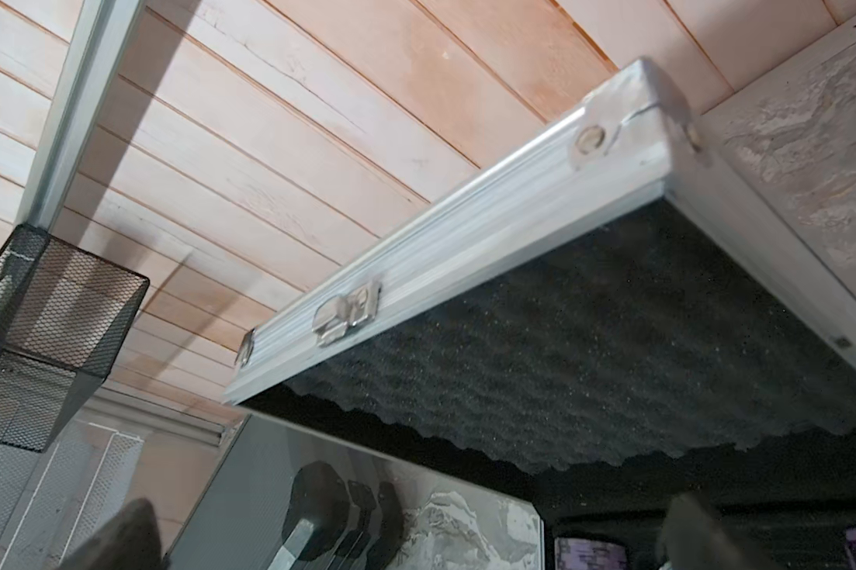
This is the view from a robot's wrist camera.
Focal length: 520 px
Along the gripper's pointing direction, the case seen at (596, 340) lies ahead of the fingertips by 0.082 m.
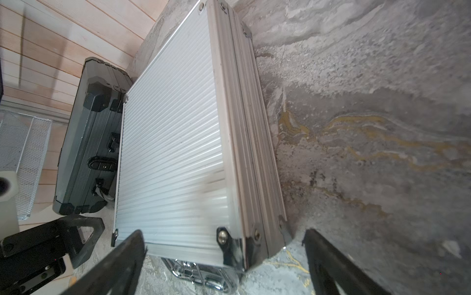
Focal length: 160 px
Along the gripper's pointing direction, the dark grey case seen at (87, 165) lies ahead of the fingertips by 0.238 m.
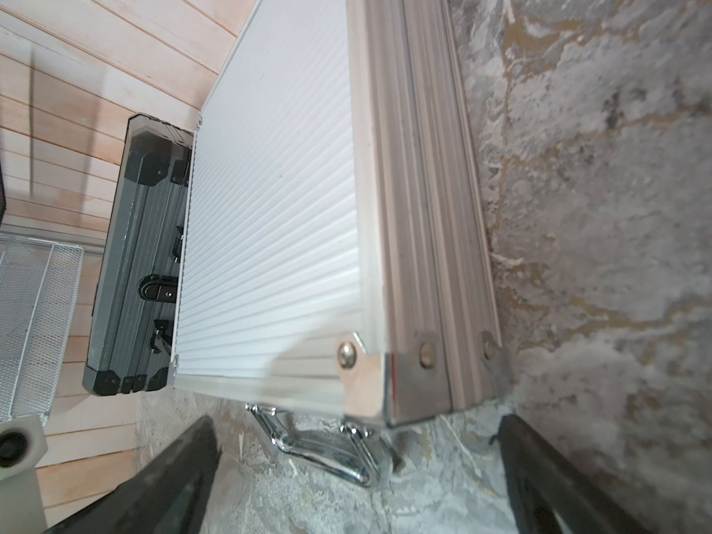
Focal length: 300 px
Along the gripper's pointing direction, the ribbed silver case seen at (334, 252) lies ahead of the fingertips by 0.021 m.
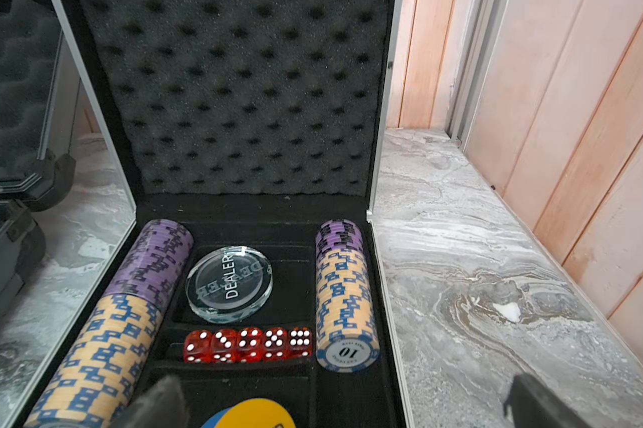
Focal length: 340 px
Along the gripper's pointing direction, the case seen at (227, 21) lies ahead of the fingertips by 0.183 m.
